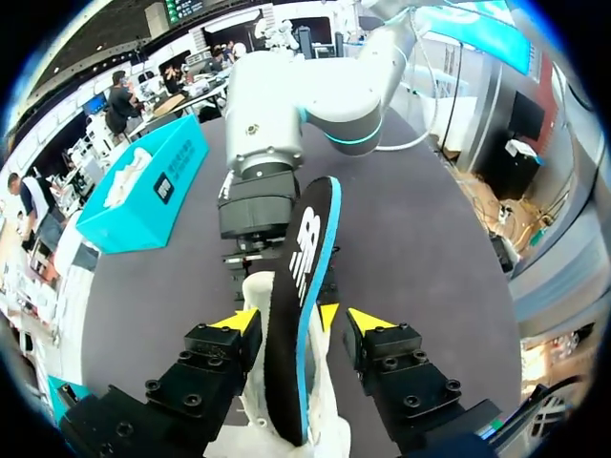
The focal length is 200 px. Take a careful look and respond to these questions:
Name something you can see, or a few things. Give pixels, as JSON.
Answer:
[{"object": "insole", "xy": [298, 277]}]

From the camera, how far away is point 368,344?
0.075 m

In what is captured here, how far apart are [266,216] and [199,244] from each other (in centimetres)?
25.6

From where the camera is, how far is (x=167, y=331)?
24.8cm

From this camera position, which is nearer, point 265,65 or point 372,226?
point 265,65

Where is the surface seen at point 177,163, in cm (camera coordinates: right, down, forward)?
(-30.2, -16.6, 39.1)

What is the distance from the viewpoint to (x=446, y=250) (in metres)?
0.273

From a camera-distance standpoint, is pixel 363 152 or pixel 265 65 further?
pixel 363 152

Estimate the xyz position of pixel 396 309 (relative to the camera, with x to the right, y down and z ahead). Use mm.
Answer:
(125, 102, 238)

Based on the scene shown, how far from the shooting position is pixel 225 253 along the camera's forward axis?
32.4 centimetres

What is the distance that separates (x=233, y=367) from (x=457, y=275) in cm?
32.6

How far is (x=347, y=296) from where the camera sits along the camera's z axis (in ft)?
0.855

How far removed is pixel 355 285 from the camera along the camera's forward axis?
0.267 metres

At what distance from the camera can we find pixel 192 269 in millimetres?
312

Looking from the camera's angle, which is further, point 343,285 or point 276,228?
point 343,285

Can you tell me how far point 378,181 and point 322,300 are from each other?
0.909 ft

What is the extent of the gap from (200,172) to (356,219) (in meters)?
0.425

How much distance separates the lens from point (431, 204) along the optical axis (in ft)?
1.081
